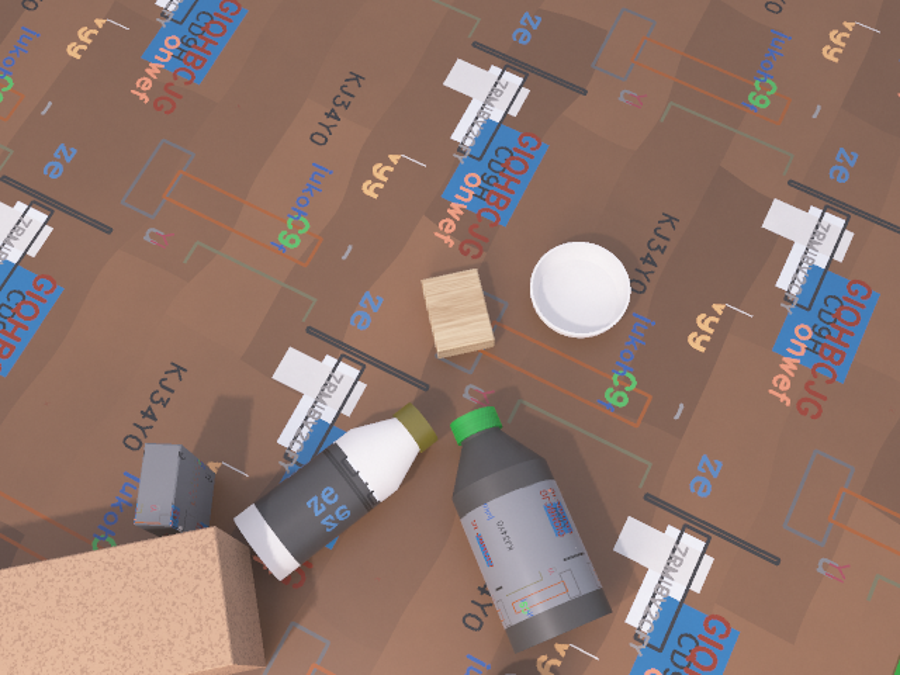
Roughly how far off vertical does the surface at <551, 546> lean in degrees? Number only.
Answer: 71
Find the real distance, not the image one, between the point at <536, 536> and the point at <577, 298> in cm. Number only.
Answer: 17.8
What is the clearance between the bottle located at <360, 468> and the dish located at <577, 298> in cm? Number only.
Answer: 10.3
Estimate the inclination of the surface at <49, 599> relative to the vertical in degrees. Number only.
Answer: 90
